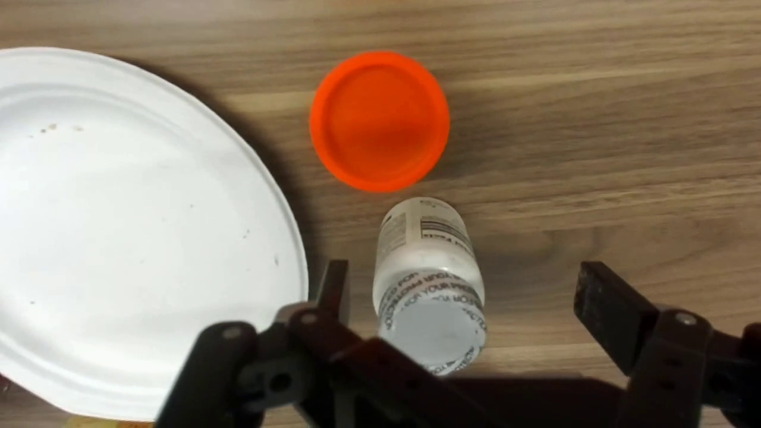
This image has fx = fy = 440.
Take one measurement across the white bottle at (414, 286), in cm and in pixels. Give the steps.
Physical span ≈ 4.3 cm
Endpoints: (373, 288), (482, 284)
Span in pixels = √((482 − 373)² + (288 − 284)²) = 109 px
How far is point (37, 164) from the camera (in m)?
0.23
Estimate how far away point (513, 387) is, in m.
0.09
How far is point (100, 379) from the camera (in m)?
0.28
